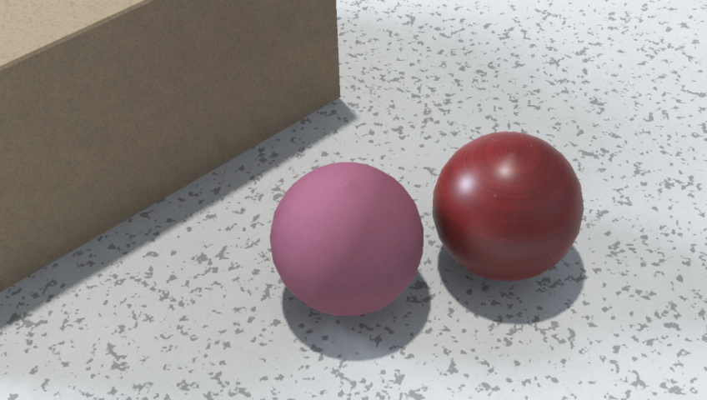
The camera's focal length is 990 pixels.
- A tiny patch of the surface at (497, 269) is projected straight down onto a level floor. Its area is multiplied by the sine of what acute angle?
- around 12 degrees
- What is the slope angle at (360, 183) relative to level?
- around 9 degrees
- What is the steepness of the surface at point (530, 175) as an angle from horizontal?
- around 23 degrees
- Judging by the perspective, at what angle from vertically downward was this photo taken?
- around 45 degrees
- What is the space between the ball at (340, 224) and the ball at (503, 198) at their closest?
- around 0.005 meters
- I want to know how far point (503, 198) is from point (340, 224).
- around 0.044 meters
